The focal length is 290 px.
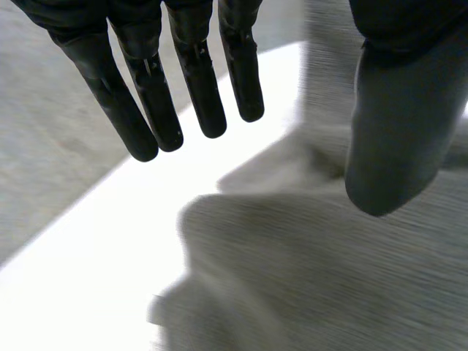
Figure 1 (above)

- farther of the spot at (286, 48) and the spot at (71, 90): the spot at (286, 48)
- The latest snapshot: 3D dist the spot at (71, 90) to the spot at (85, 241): 37.1 cm
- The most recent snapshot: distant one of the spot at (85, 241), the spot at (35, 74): the spot at (35, 74)
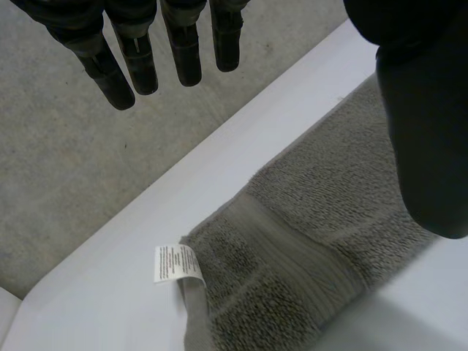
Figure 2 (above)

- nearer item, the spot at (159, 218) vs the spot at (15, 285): the spot at (159, 218)
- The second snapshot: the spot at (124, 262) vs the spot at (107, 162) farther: the spot at (107, 162)
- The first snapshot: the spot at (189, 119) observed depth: 74.1 cm
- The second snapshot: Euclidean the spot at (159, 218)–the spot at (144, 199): 15.3 cm
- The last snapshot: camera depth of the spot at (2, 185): 53.0 cm
